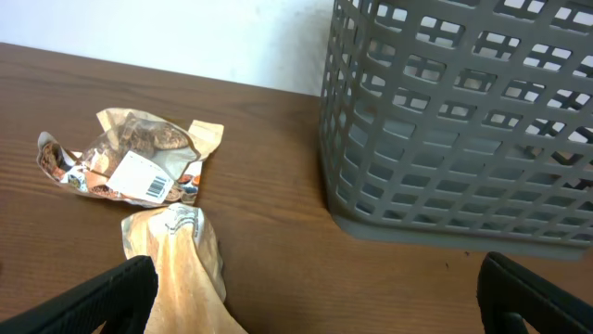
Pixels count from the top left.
**Looking at this photo, what's the depth of pixel (117, 171)?
a: 189.6 centimetres
b: 98.8 centimetres
c: 51.5 centimetres
d: 26.8 centimetres**
d: 26.8 centimetres

**Pixel (533, 167) is less than 40 centimetres from camera, true?
a: No
b: Yes**
b: Yes

**Straight-line distance, pixel (439, 211) to pixel (428, 198) (cm)?**
2.5 centimetres.

